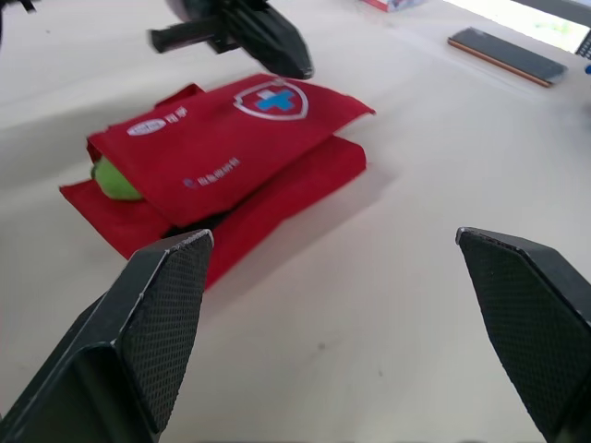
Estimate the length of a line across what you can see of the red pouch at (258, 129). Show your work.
Actual span ≈ 17.6 cm
Opposite edges: (133, 184), (339, 94)
Span in pixels = √((339 − 133)² + (184 − 94)²) = 225 px
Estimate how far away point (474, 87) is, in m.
0.447
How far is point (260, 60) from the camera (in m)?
0.244
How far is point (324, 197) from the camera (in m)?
0.280
